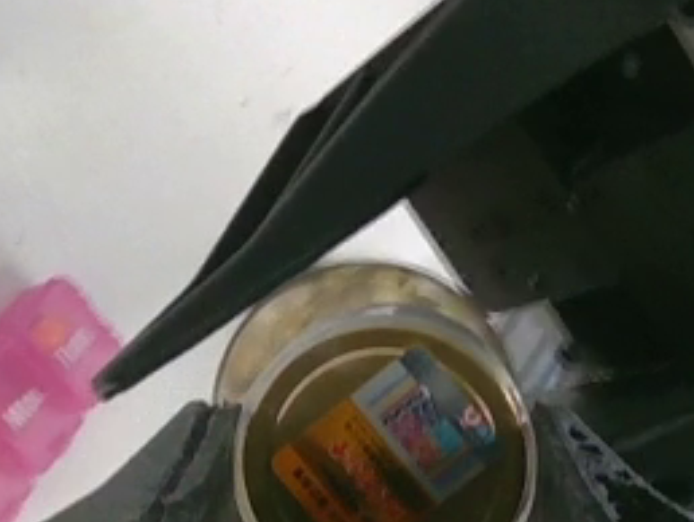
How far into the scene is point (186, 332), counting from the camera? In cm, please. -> 18.4cm.
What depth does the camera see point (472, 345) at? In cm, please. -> 13.5cm.
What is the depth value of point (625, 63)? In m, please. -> 0.176m.
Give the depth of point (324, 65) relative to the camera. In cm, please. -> 52.1cm.
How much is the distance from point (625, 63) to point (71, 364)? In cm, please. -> 22.1cm.
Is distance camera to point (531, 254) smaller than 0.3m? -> Yes.
